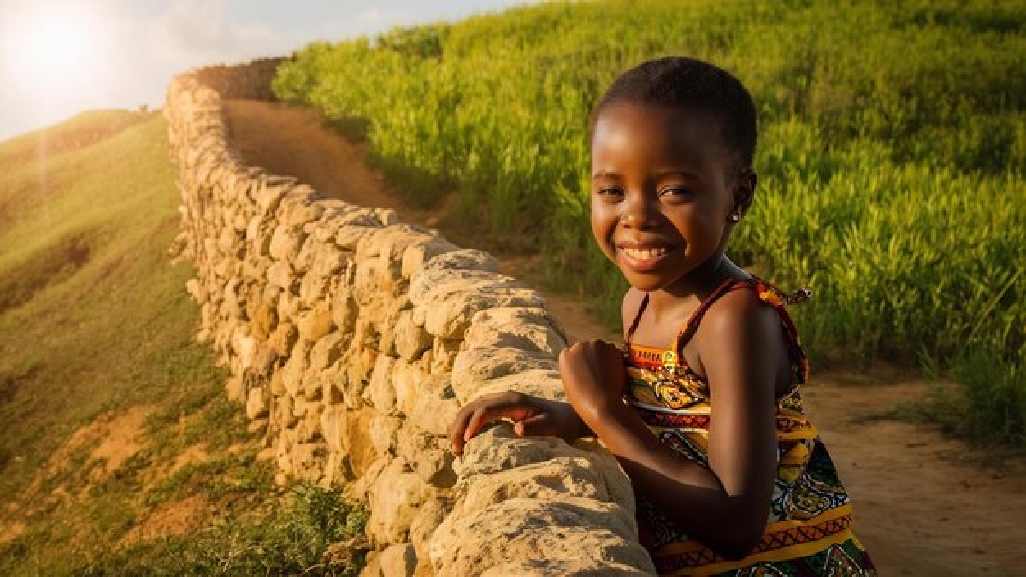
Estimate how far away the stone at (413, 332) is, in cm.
400.8
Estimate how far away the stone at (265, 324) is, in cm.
724.2
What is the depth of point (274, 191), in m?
7.141
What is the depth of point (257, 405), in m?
7.176
